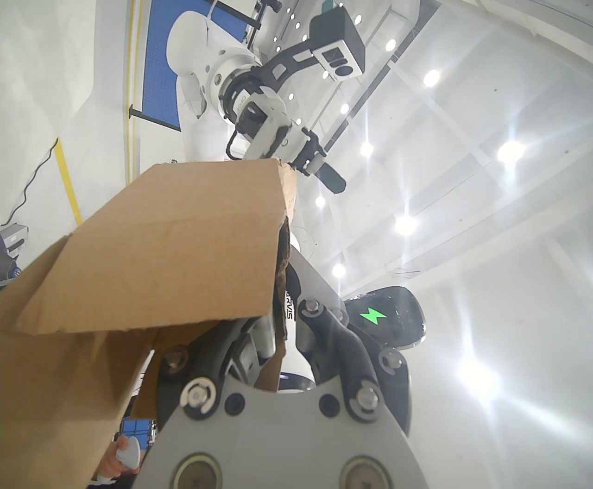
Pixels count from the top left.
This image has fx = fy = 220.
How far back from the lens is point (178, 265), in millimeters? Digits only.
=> 62
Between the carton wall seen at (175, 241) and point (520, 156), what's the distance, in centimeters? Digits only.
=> 479.1
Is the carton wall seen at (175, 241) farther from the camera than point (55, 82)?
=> no
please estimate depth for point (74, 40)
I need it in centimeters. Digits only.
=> 34.4
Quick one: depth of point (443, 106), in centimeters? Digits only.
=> 363.2
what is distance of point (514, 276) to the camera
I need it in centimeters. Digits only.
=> 292.0
